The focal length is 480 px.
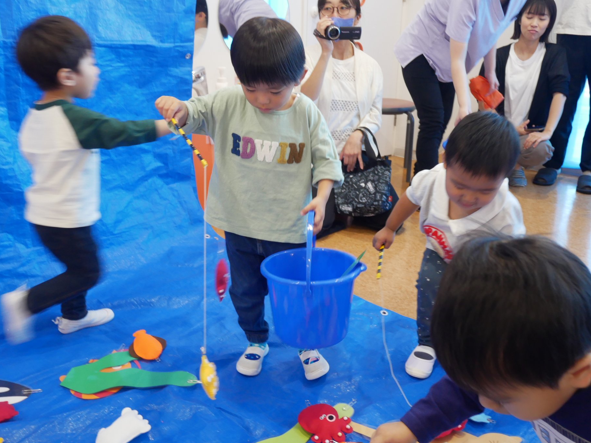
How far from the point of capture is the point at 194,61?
2.14 metres

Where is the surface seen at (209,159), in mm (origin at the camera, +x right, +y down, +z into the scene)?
(-384, -278, 2147)

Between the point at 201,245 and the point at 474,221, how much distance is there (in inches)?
46.3

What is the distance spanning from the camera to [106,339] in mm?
1384

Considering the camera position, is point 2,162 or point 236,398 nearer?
point 236,398

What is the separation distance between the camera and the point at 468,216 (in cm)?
115

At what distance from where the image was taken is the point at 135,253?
185 centimetres

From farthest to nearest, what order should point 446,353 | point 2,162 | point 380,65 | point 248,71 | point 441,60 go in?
point 380,65
point 441,60
point 2,162
point 248,71
point 446,353

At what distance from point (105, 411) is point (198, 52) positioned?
1.58 meters

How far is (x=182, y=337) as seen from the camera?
141 cm

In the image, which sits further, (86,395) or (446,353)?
(86,395)

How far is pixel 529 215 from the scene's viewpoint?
2.43 metres

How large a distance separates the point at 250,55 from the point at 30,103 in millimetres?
953

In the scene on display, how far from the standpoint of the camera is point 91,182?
1.20 meters

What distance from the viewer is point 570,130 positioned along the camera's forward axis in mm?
2955

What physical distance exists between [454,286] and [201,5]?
1.95 m

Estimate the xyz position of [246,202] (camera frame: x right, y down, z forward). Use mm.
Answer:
(-121, -47, 1177)

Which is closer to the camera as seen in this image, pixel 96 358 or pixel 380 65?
pixel 96 358

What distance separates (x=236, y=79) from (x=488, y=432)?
1.71 m

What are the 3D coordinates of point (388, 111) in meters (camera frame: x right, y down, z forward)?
(0.51, -0.60, 2.63)

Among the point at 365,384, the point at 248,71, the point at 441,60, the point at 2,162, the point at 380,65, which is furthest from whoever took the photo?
the point at 380,65

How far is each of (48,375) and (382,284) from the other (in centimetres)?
108

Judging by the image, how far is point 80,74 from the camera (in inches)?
45.4
